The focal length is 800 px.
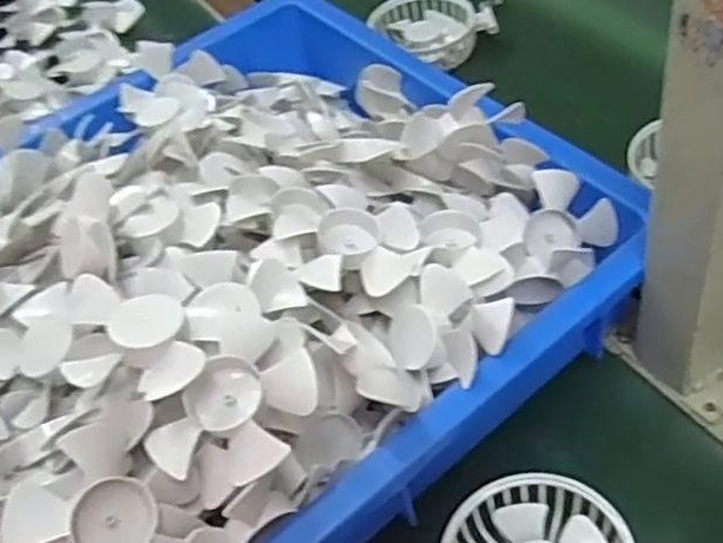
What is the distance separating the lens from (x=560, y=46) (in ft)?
2.088

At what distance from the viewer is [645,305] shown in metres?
0.410

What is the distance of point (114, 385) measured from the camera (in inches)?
14.52

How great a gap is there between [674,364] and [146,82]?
0.396 m

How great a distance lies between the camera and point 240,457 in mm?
334

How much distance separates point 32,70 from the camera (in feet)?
2.408

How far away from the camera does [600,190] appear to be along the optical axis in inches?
17.15

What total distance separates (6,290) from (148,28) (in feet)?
1.397

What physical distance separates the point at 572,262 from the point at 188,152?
0.752 feet

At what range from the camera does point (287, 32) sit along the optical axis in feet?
2.019

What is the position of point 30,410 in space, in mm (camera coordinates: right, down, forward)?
(-150, 63, 386)

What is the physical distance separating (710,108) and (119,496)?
10.95 inches

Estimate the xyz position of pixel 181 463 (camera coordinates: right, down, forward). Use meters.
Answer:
(-0.071, 0.077, 0.330)

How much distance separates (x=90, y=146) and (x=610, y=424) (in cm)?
37.3

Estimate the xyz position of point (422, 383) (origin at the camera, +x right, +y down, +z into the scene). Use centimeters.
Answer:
(3.1, 5.4, 38.6)

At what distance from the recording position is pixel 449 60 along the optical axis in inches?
26.03

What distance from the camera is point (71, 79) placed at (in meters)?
0.709
